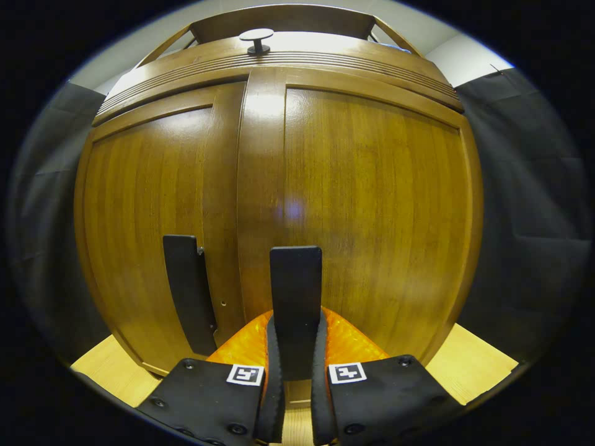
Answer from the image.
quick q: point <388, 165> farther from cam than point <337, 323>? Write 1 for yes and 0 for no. 1
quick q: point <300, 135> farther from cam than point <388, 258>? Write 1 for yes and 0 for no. 0
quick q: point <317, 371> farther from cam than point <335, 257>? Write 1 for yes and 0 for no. 0
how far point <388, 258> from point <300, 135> Close to 0.149 m.
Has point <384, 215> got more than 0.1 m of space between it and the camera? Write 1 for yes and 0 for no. 1
